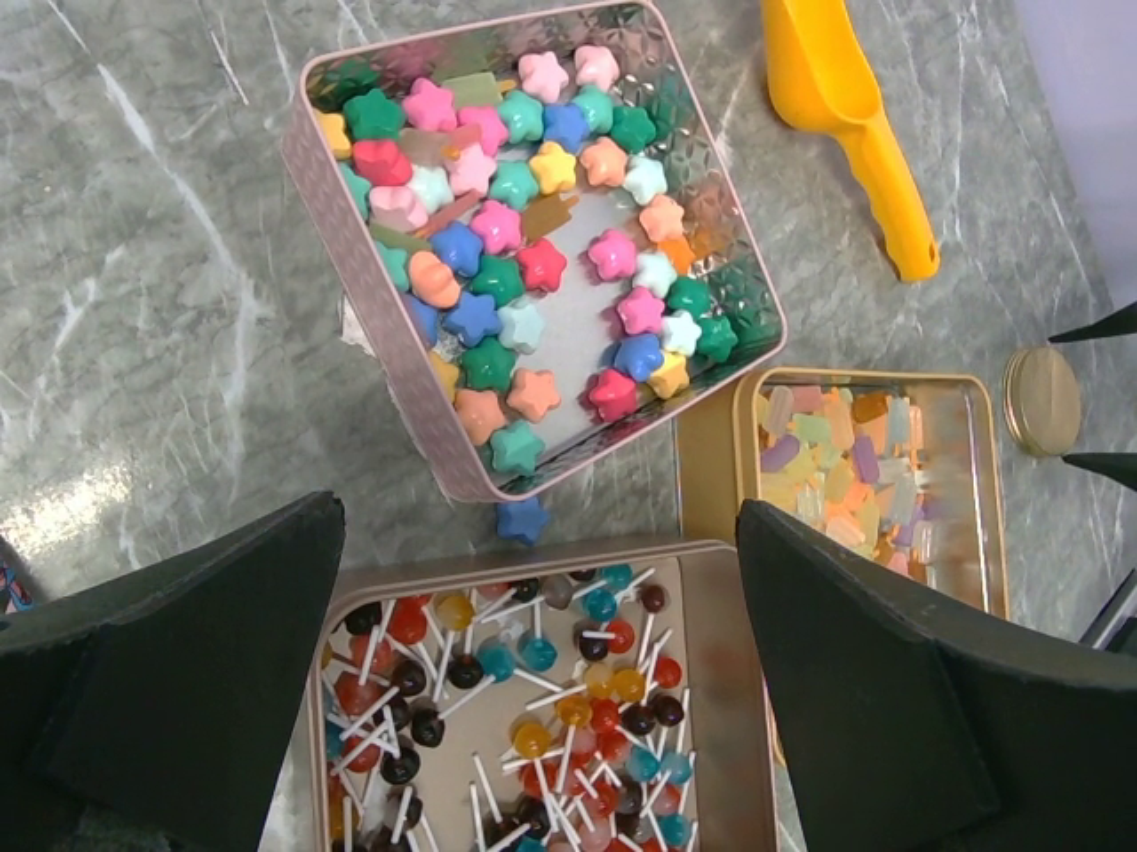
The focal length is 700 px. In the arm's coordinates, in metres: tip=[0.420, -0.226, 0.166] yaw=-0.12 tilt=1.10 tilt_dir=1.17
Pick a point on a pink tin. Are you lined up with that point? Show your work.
Pink tin: at (629, 27)
Going straight down, the gripper lands at: (377, 521)
Error right in the picture ~ 0.094 m
Error up in the picture ~ 0.230 m
Picture right, in the arm's axes = (cos(yaw), sin(yaw)) = (cos(-0.12), sin(-0.12)) = (0.993, -0.120)
Picture up, in the arm's axes = (-sin(yaw), cos(yaw)) = (0.120, 0.993)
Move = error right * picture right + error up * picture up = 0.094 * (0.993, -0.120) + 0.230 * (0.120, 0.993) = (0.121, 0.217) m
Target = tip + move = (0.420, -0.226) + (0.121, 0.217) = (0.541, -0.009) m
Length of the move = sqrt(0.121**2 + 0.217**2) = 0.248 m
Lined up (within 0.02 m)? 0.248 >= 0.02, so no
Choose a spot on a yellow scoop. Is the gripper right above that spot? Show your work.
Yellow scoop: at (823, 84)
Going straight down, the gripper lands at: (377, 521)
Error right in the picture ~ 0.212 m
Error up in the picture ~ 0.235 m
Picture right, in the arm's axes = (cos(yaw), sin(yaw)) = (cos(-0.12), sin(-0.12)) = (0.993, -0.120)
Picture up, in the arm's axes = (-sin(yaw), cos(yaw)) = (0.120, 0.993)
Move = error right * picture right + error up * picture up = 0.212 * (0.993, -0.120) + 0.235 * (0.120, 0.993) = (0.239, 0.208) m
Target = tip + move = (0.420, -0.226) + (0.239, 0.208) = (0.659, -0.018) m
Length of the move = sqrt(0.239**2 + 0.208**2) = 0.317 m
Lined up (within 0.02 m)? 0.317 >= 0.02, so no
